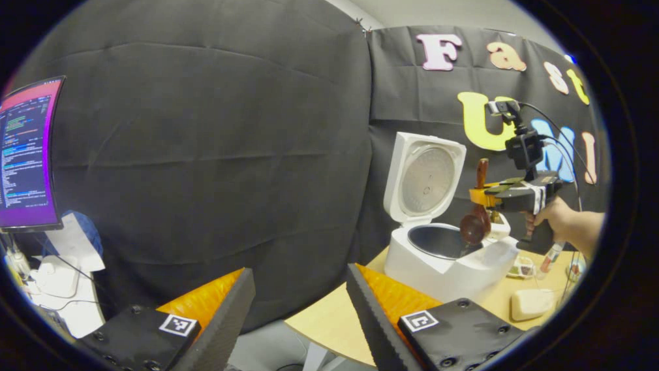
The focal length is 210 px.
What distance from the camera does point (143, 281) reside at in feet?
1.298

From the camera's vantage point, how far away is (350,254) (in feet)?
4.184

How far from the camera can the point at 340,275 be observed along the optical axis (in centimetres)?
125.9

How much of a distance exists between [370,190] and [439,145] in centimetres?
74.4

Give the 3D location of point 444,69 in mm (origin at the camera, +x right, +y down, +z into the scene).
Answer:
(714, -744, 906)

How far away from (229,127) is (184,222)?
1.188 feet

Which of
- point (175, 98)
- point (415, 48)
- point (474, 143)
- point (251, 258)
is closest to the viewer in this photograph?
point (175, 98)

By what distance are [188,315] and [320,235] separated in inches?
38.67

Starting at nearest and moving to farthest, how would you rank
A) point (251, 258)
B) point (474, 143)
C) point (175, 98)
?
point (175, 98)
point (251, 258)
point (474, 143)

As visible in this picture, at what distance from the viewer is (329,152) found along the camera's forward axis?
967 millimetres

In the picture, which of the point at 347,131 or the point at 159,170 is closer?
the point at 159,170

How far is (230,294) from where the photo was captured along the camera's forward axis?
97 mm

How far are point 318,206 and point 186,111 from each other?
717mm

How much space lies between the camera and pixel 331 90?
90.8 centimetres

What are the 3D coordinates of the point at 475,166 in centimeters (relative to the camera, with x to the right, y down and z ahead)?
(74.2, -9.8, 85.8)

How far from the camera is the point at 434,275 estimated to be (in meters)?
0.349

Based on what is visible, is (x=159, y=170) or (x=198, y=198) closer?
(x=159, y=170)

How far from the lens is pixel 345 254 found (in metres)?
1.238

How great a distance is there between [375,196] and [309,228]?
0.460 m

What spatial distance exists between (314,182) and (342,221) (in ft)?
1.140

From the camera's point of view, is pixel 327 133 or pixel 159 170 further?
pixel 327 133

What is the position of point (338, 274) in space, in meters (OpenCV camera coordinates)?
(0.079, 0.655, 1.245)

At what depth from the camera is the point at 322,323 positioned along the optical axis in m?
0.347
